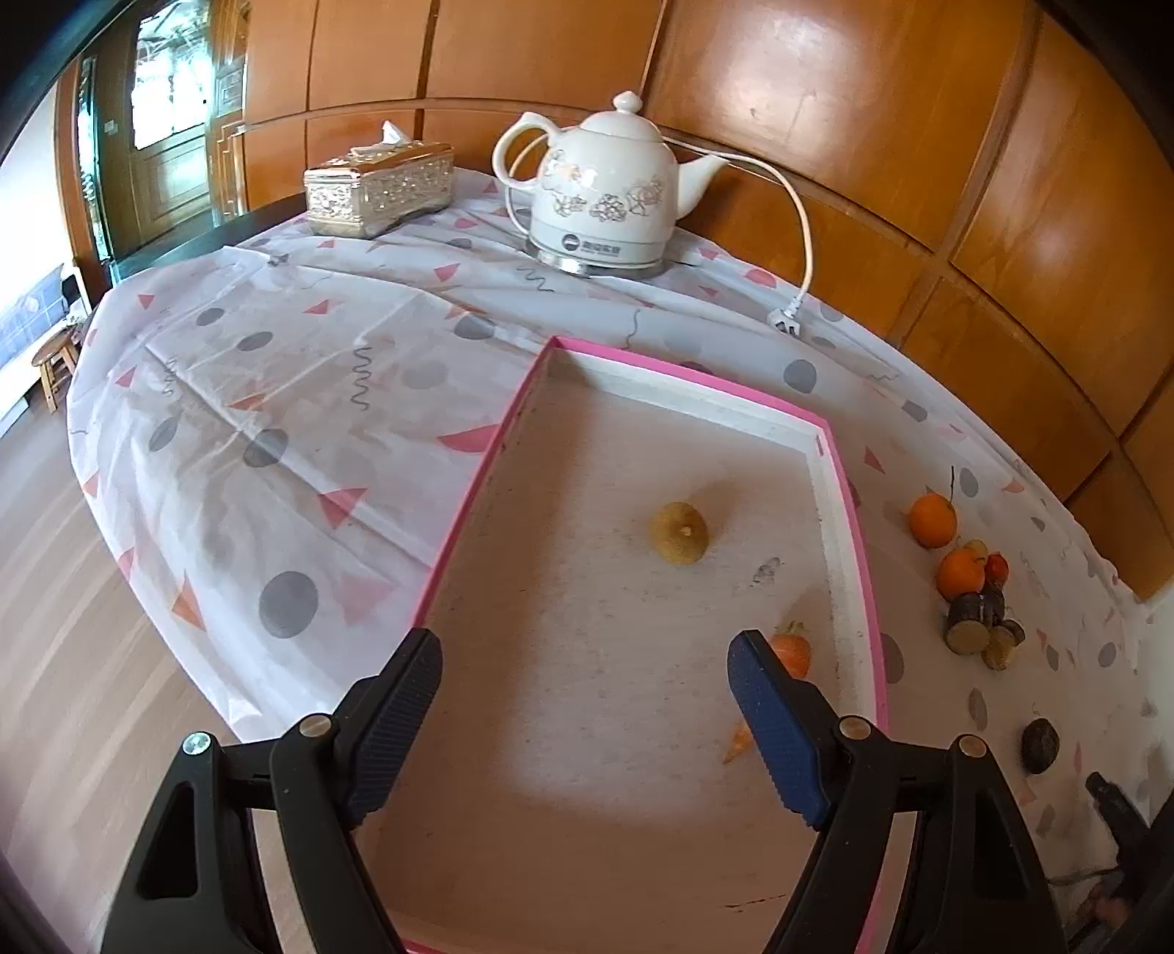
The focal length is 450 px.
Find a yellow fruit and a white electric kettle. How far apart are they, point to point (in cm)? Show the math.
Yellow fruit: at (679, 528), depth ≈ 19.3 cm
White electric kettle: at (609, 187), depth ≈ 32.8 cm
Gap in the image plane ≈ 29.9 cm
Depth gap = 32.8 - 19.3 = 13.5 cm
Total distance = √(gap in the image plane² + depth gap²) = √(29.9² + 13.5²) = 32.8 cm
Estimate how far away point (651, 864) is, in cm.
12.5
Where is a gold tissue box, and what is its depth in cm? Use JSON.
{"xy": [373, 187], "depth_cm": 36.6}
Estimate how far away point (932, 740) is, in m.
0.170
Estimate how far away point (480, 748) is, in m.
0.143
